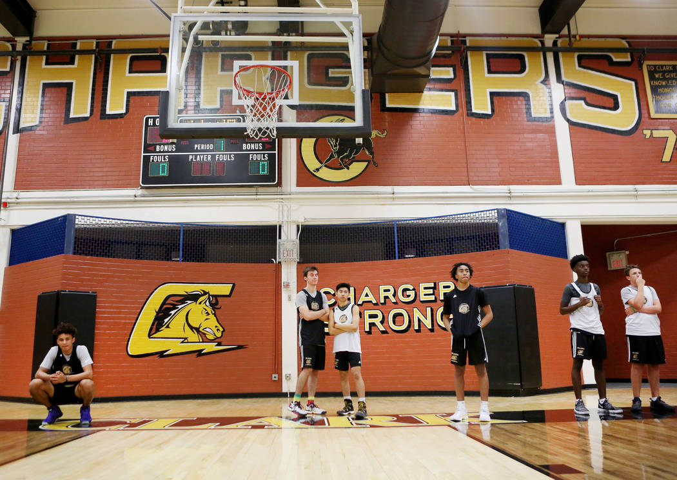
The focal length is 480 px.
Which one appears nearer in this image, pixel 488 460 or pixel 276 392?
pixel 488 460

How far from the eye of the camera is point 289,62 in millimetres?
7023

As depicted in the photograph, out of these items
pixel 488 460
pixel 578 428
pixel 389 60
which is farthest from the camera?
pixel 389 60

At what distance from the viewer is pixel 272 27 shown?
31.1ft

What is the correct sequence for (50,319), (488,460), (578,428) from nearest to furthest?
1. (488,460)
2. (578,428)
3. (50,319)

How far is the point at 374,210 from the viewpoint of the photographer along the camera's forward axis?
881cm

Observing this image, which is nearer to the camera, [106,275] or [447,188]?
[106,275]

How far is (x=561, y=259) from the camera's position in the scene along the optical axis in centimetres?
817

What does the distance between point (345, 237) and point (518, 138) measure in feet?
12.5

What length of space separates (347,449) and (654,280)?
8.69 m

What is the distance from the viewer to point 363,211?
8797 mm

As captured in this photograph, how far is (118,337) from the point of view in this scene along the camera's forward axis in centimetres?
738

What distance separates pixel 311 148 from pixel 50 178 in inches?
191

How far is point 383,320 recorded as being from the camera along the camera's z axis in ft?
25.5

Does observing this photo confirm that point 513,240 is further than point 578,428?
Yes

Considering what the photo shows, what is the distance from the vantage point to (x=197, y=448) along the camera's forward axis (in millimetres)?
3410

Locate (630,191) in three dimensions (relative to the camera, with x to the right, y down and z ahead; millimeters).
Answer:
(5379, -886, 8891)

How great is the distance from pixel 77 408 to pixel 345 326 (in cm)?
397

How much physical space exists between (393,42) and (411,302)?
4.28 meters

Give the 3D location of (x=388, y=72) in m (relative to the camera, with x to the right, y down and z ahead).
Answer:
(0.90, -3.03, 8.72)

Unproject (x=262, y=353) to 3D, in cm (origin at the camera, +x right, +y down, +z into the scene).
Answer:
(-126, 189, 805)

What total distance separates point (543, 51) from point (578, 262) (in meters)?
6.39

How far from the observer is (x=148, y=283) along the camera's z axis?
7.73 metres
